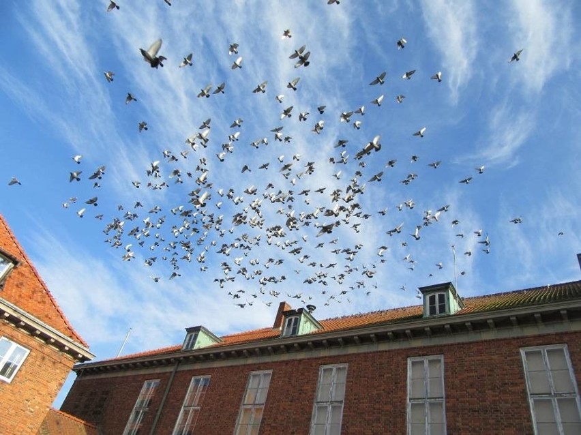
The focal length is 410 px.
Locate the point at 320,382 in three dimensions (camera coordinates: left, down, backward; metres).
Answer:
(-1.34, 7.26, -17.86)

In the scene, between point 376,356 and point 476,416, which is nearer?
point 476,416

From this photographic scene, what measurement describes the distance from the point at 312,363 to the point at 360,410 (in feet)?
11.4

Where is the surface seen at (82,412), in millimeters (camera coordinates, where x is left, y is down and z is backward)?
(13187, 12364, -25734)

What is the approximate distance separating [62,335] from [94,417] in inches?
310

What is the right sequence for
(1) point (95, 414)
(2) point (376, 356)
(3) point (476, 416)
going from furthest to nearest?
(1) point (95, 414) > (2) point (376, 356) > (3) point (476, 416)

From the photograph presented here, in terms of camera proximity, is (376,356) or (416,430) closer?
(416,430)

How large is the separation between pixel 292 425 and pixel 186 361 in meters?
8.83

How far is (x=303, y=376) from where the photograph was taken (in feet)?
60.7

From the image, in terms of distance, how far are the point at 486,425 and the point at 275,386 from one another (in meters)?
9.35

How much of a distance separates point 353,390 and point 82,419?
1829 centimetres

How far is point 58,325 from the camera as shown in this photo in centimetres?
2081

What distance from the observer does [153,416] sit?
72.6ft

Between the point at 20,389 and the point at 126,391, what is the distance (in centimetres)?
717

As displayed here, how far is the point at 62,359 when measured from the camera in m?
20.6

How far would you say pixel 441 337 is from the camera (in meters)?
16.0

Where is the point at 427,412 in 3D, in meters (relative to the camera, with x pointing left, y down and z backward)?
(-4.92, 6.97, -14.50)

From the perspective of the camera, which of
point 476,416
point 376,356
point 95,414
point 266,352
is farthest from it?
point 95,414

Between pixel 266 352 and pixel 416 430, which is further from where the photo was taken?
pixel 266 352

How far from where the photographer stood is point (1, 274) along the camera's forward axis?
63.7 feet

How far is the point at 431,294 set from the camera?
705 inches

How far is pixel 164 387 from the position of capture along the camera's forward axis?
2325cm

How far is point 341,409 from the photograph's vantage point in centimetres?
1641
